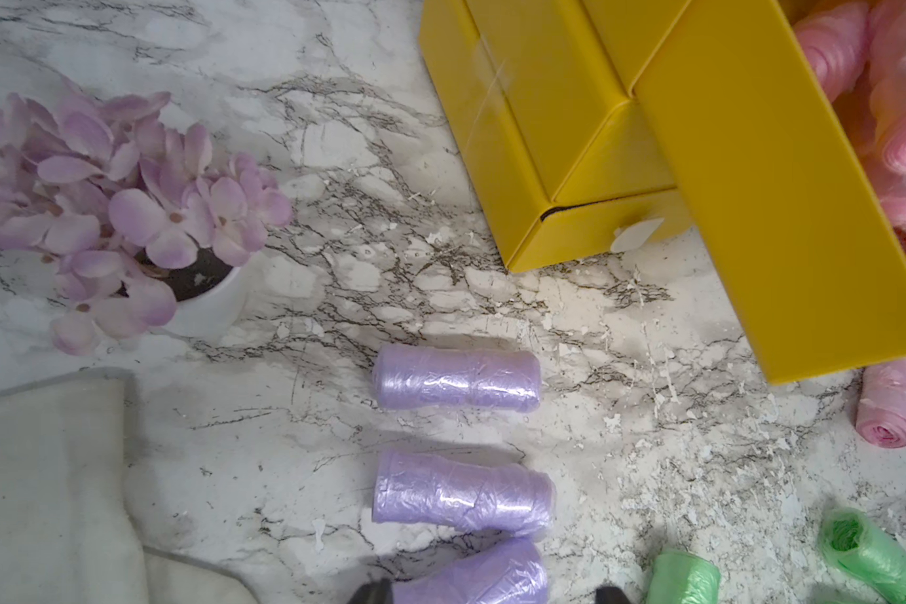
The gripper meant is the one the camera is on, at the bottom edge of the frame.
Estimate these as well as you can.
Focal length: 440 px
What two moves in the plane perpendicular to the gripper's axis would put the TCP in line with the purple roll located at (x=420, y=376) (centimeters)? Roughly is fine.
4 cm left, then 4 cm down
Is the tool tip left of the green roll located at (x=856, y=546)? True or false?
True
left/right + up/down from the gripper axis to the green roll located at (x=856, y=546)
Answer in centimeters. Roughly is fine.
27 cm right, then 17 cm down
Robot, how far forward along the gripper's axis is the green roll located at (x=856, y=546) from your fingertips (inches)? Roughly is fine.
6 in
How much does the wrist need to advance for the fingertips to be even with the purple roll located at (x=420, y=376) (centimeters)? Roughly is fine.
16 cm
